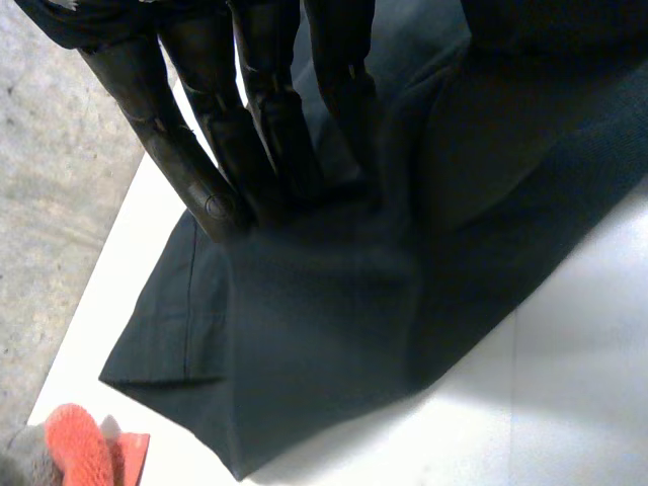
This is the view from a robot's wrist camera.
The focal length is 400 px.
Q: Now find how far the surface at 78,296 is from the surface at 91,84. No need to be exact.
A: roughly 12 in
Q: The surface at 81,289 is how far from the camera? No need to be exact.
A: roughly 21 in
Q: I'd like the distance from the camera to the surface at 97,243. No need to be exact.
A: roughly 21 in
Q: For the log: distance between the surface at 151,424 and the surface at 26,406? No need to be exact.
A: roughly 14 in
Q: Is it the surface at 26,406 or the surface at 91,84 that's farther from the camera?
A: the surface at 91,84
Q: closer to camera: the surface at 78,296 or the surface at 151,424?
A: the surface at 151,424
